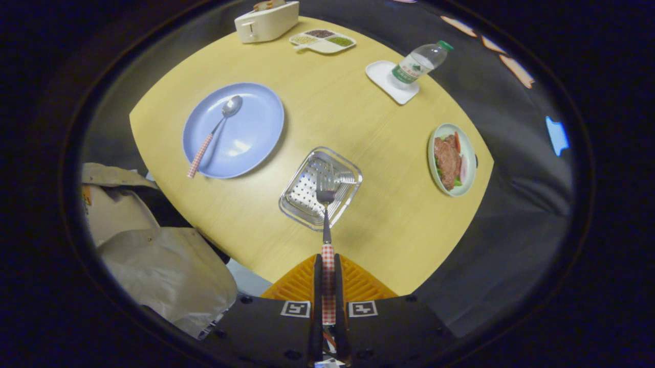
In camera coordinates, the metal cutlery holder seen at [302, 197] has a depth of 29 centimetres.
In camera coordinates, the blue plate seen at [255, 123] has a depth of 27 centimetres.
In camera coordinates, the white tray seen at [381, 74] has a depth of 31 centimetres.
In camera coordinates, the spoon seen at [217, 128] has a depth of 26 centimetres.
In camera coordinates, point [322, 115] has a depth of 30 centimetres.
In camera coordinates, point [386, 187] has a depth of 33 centimetres.
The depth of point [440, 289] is 41 centimetres.
